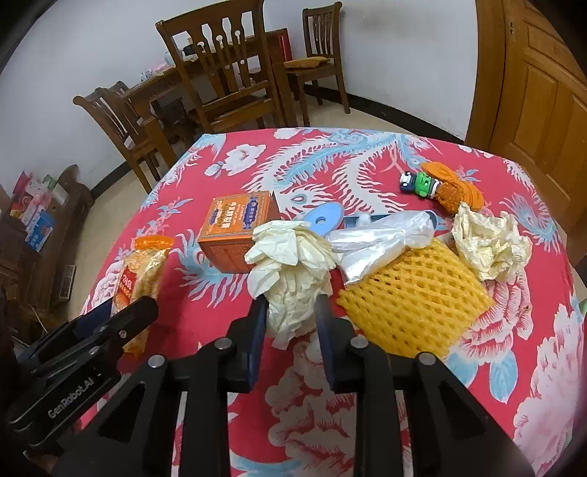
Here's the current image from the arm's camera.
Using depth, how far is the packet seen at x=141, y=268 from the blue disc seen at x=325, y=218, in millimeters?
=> 150 mm
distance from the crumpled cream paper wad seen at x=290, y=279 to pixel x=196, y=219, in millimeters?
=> 160 mm
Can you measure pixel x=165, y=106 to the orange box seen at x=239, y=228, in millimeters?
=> 2149 mm
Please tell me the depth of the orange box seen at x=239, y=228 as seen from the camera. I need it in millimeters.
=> 145 mm
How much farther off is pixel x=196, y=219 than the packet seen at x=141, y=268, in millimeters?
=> 99 mm
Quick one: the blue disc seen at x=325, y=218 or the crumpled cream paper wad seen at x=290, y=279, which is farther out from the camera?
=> The blue disc
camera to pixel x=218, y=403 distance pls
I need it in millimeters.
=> 50 mm
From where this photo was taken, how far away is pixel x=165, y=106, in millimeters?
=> 1527 mm
